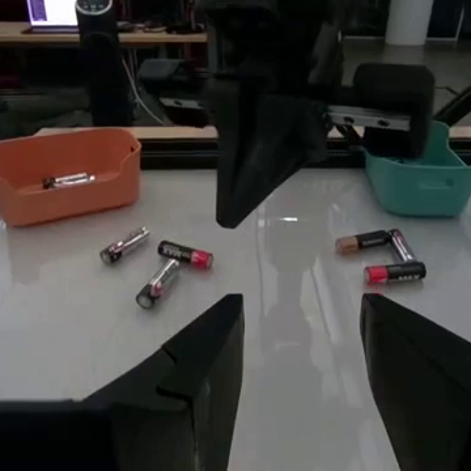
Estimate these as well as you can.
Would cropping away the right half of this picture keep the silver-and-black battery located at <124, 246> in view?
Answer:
Yes.
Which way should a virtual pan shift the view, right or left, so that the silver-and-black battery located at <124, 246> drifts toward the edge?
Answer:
Right.
